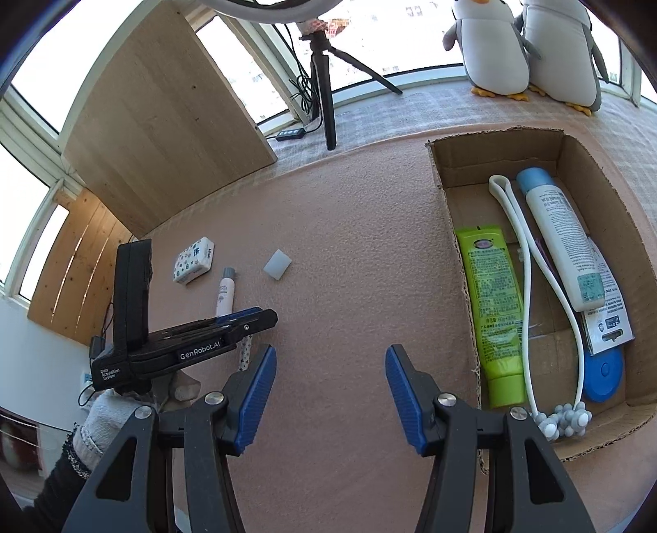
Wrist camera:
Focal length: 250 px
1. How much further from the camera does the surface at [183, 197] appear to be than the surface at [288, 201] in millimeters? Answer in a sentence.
My estimate is 148 mm.
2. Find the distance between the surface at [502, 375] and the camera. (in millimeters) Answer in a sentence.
Its depth is about 128 mm.
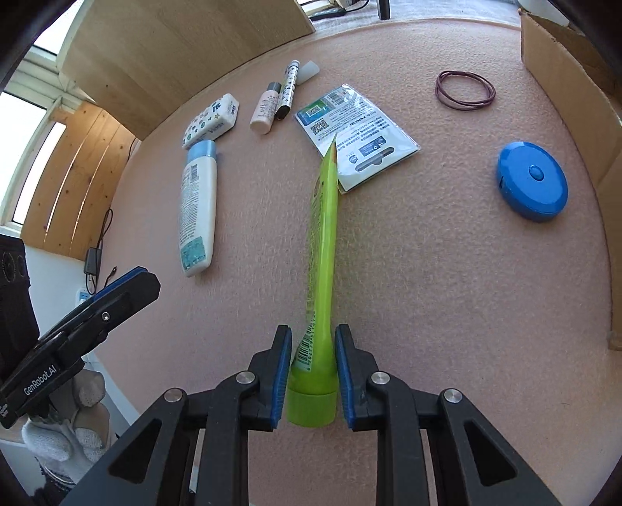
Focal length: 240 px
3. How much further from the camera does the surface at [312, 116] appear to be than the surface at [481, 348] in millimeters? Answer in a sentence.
My estimate is 75 mm.
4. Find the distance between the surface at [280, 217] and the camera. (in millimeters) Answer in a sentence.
Its depth is about 169 mm.
